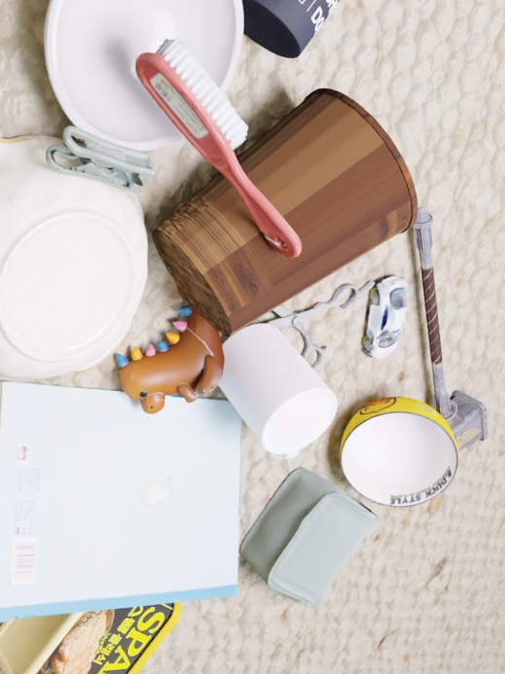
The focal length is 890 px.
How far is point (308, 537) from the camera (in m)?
0.890
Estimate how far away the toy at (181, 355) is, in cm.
73.8
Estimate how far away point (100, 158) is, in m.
0.590
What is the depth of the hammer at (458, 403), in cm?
93.2
